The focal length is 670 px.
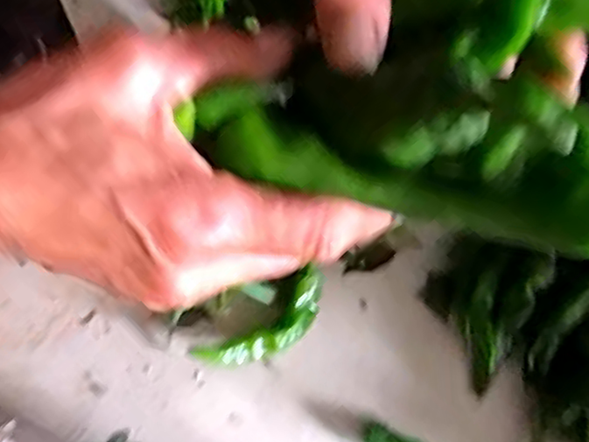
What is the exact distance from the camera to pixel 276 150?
0.21 metres

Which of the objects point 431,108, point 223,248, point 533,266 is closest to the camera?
point 431,108

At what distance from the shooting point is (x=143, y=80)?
0.639 ft

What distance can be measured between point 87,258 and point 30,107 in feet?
0.15

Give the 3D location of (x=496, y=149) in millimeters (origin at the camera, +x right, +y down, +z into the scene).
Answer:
(58, -21, 198)

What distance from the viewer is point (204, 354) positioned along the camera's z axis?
520 mm

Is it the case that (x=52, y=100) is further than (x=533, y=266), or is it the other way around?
(x=533, y=266)

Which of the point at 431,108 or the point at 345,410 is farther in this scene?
the point at 345,410

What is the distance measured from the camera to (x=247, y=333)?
532 millimetres

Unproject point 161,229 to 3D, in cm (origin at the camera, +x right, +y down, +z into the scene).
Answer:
(-3.8, 0.3, 18.9)

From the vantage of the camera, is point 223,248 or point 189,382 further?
point 189,382

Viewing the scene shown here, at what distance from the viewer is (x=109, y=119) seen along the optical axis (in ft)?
0.62

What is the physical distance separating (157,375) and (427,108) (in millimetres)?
422

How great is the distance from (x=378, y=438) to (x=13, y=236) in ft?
1.27

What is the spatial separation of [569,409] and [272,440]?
224mm

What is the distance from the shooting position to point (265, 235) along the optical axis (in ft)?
0.65

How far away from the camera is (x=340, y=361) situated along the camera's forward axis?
21.47 inches

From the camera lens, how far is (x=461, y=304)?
545mm

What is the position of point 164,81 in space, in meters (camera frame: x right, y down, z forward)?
(-0.039, -0.042, 0.198)

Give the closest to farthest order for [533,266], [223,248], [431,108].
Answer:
[431,108] → [223,248] → [533,266]

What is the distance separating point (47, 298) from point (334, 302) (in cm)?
24.1

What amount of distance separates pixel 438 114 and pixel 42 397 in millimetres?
463

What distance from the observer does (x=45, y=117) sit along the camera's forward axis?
0.18m
